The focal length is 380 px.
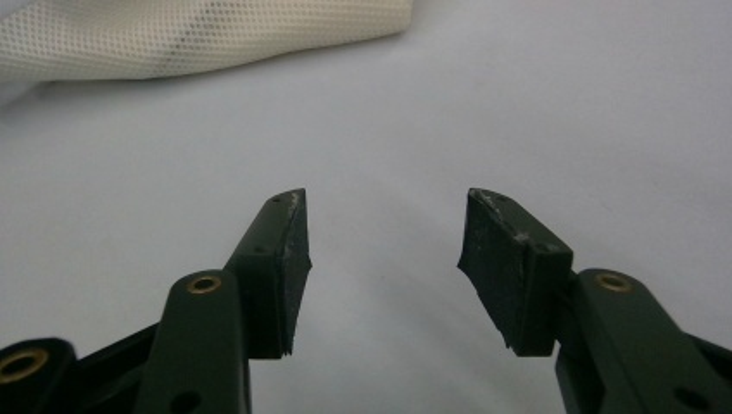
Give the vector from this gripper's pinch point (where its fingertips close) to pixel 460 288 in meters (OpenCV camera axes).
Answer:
(0.029, 0.026, 0.037)

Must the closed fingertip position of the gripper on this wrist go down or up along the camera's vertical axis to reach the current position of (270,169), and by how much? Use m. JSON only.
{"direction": "up", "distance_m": 0.026}

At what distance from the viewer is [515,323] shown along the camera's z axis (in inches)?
2.99

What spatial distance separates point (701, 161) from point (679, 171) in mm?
11

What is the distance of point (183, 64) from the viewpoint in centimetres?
24.7

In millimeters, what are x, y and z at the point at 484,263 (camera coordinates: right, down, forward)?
(28, 13, 89)

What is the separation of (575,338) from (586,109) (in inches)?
6.13

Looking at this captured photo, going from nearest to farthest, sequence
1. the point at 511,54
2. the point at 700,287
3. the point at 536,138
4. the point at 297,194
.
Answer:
the point at 297,194, the point at 700,287, the point at 536,138, the point at 511,54

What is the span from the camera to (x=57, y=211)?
0.211m

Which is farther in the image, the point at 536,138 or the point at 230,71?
the point at 230,71

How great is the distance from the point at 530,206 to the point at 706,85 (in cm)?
11.0

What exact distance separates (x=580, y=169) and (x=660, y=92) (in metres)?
0.063

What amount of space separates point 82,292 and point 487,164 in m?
0.204

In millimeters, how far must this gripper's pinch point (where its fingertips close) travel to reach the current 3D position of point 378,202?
65

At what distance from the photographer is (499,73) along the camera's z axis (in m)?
0.207

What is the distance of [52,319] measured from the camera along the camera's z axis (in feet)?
0.571

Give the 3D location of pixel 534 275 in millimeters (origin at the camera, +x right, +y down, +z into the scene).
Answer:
(32, 13, 71)

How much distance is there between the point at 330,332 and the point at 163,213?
114 mm

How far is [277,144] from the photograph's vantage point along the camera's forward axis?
208mm

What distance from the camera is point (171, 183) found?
0.676 feet

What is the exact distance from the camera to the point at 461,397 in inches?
5.13

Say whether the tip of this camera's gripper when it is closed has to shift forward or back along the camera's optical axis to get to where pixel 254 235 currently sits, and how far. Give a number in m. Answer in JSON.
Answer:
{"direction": "back", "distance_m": 0.036}

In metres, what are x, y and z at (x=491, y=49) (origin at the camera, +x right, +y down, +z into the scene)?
(0.074, -0.092, 0.219)

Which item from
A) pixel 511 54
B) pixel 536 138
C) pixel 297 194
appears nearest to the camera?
pixel 297 194

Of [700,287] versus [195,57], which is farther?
[195,57]

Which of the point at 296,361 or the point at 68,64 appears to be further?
the point at 68,64

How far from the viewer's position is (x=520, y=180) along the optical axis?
0.171m
